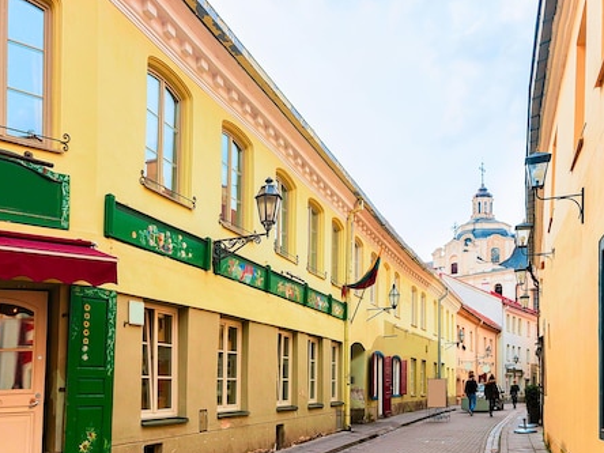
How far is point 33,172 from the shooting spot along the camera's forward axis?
26.2 ft

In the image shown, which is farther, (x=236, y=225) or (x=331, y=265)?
(x=331, y=265)

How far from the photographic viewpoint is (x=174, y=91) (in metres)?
11.2

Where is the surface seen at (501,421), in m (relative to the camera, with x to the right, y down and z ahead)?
(7.53, 7.37, 29.59)

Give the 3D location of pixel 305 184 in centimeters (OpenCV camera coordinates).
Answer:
(7, -94, 1721)

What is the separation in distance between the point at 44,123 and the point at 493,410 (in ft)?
98.1

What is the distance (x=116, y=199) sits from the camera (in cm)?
901

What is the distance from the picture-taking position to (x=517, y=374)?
63889mm

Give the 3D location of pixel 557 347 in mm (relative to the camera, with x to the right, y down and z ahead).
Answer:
(4413, 2101, 13615)

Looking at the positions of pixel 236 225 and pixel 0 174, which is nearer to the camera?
pixel 0 174

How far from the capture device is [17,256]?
712cm

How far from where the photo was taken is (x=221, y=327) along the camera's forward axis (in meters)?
12.7

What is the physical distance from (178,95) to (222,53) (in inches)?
45.2

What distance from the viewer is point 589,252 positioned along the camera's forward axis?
849 centimetres

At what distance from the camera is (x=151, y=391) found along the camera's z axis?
33.6ft

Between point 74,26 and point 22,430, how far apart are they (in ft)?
14.7

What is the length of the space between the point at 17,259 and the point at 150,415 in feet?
12.5

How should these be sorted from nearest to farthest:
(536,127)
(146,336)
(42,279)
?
(42,279) < (146,336) < (536,127)

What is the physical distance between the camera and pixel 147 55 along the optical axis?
10074mm

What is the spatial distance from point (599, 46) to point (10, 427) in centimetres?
717

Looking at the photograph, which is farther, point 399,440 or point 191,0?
point 399,440

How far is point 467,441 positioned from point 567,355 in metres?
9.56

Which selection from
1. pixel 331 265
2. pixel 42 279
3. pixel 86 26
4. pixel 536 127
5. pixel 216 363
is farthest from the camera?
pixel 331 265
